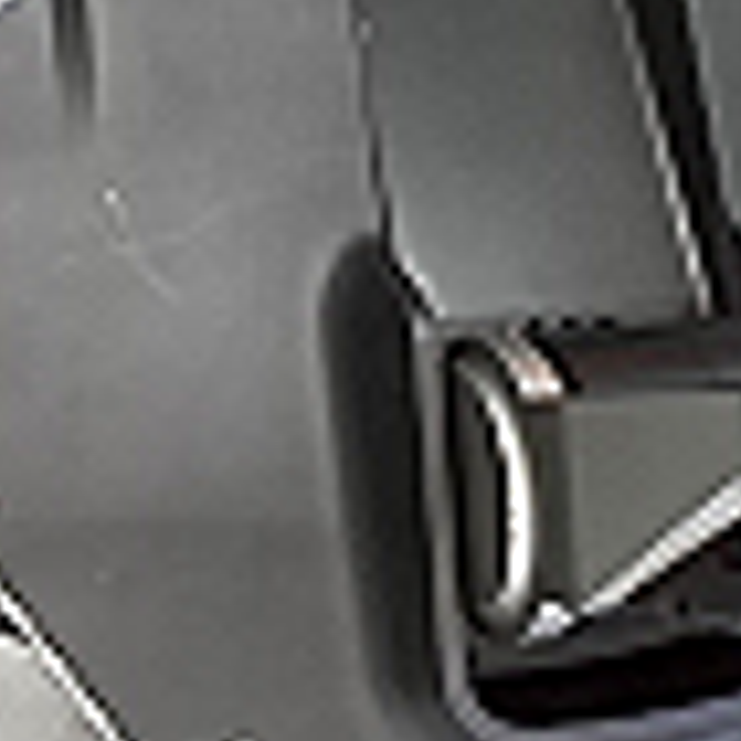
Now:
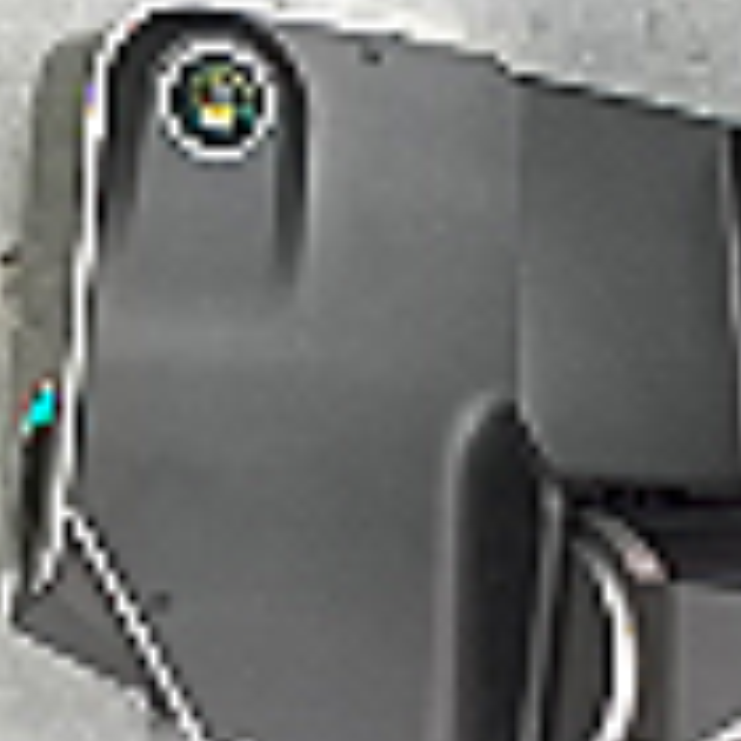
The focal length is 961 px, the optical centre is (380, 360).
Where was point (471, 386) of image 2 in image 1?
[321, 226]
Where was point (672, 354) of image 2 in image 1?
[578, 175]
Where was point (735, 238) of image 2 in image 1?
[634, 42]
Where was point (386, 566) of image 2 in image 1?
[249, 435]
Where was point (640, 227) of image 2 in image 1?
[518, 46]
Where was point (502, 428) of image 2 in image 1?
[365, 264]
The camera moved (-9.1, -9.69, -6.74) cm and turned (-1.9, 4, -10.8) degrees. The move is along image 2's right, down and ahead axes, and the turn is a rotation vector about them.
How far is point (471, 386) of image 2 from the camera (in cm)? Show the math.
In image 1: (321, 226)
Lens distortion: small
Without the rotation = (321, 226) rotated by (1.9, -4, 10.8) degrees = (283, 177)
Disparity in y = 177 - 386 = -209 px
Pixels from centre = 177 - 360 = -183 px
Depth = (focal length * move down - pixels from centre * move ahead) / disparity = (961 * (-9.69) - (-183) * (-6.74)) / (-209) = (-9312.09 - 1233.42) / (-209) = -10545.51 / (-209) = 50.5 cm
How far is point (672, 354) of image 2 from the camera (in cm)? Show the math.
In image 1: (578, 175)
Lens distortion: small
Without the rotation = (578, 175) rotated by (1.9, -4, 10.8) degrees = (544, 179)
Disparity in y = 179 - 354 = -175 px
Pixels from centre = 179 - 360 = -181 px
Depth = (focal length * move down - pixels from centre * move ahead) / disparity = (961 * (-9.69) - (-181) * (-6.74)) / (-175) = (-9312.09 - 1219.94) / (-175) = -10532.03 / (-175) = 60.2 cm
